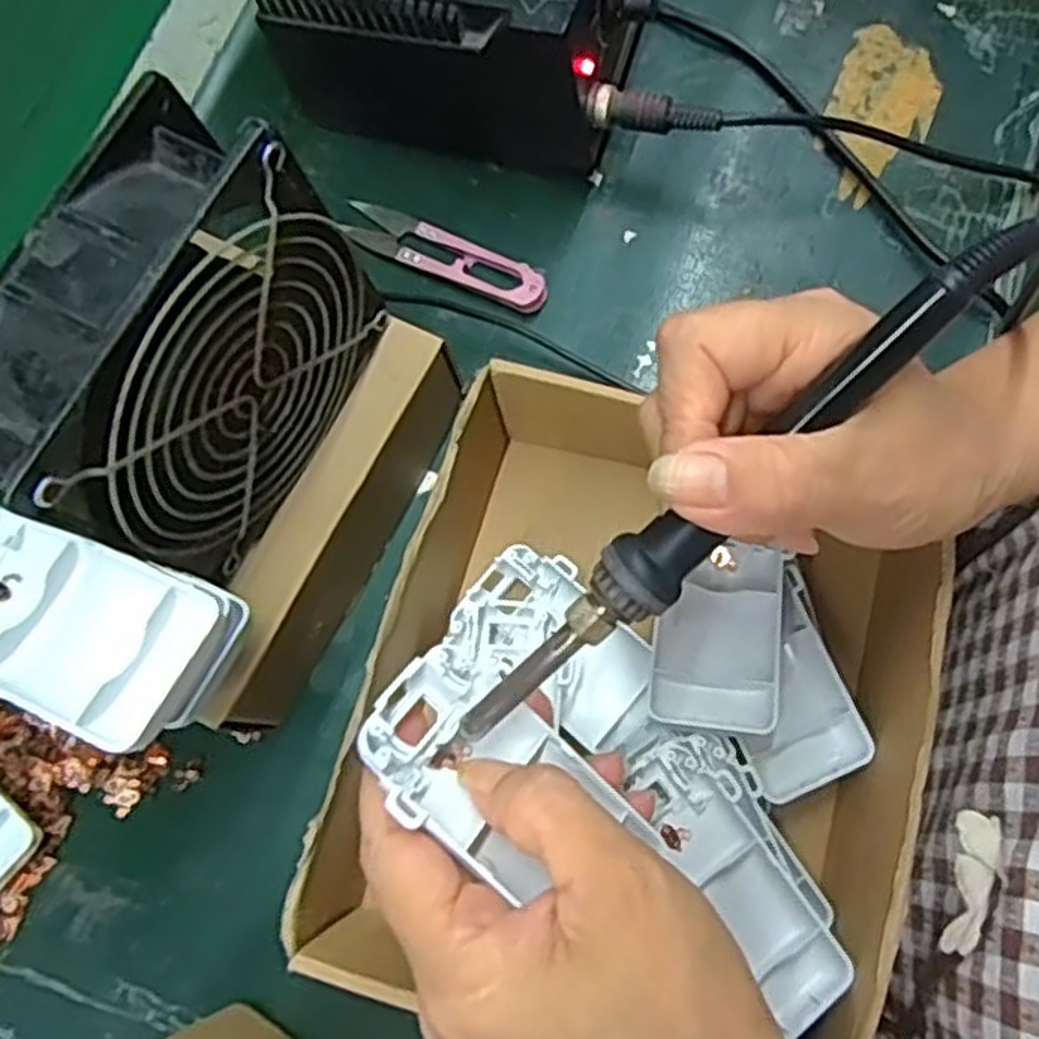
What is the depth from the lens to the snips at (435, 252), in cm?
42.2
